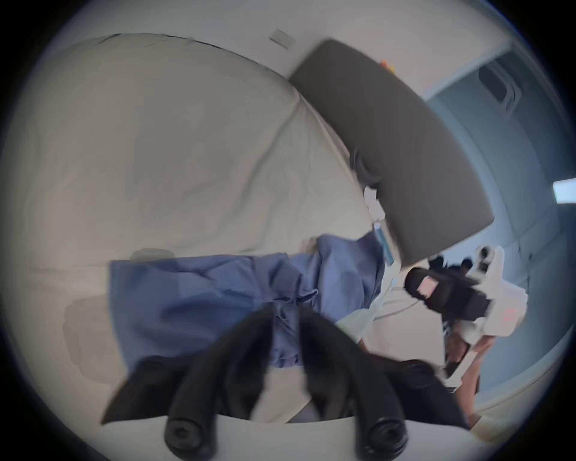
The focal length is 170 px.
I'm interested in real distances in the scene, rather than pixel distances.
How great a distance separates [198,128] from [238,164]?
0.109 metres

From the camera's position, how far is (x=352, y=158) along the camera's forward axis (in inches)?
26.97

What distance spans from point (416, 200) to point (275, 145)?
24.66 inches

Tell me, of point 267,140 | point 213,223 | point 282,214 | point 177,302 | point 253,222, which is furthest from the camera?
point 267,140

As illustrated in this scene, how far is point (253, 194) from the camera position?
0.917 ft

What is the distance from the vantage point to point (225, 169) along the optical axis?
260 mm

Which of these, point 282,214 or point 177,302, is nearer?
point 177,302

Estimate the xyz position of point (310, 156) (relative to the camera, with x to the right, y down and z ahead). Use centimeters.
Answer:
(7.1, -24.0, 51.3)

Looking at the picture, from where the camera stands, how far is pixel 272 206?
0.298 m

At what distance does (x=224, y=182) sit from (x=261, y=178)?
0.266ft

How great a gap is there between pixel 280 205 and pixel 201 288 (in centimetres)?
20.6

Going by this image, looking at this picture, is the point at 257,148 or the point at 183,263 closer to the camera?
the point at 183,263

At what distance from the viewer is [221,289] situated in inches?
6.67

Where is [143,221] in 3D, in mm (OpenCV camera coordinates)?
(-162, -10, 146)

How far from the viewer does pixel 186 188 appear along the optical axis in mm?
199

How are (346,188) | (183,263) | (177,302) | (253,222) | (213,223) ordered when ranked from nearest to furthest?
(177,302), (183,263), (213,223), (253,222), (346,188)

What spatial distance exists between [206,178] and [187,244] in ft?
0.358

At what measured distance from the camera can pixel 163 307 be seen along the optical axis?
12.5 centimetres

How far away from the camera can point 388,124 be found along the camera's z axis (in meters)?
0.616

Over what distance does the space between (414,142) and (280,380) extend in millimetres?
913

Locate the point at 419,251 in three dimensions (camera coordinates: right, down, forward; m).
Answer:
(0.578, 0.089, 0.601)

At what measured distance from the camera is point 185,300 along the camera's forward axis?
142 mm

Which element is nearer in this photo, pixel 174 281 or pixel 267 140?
pixel 174 281
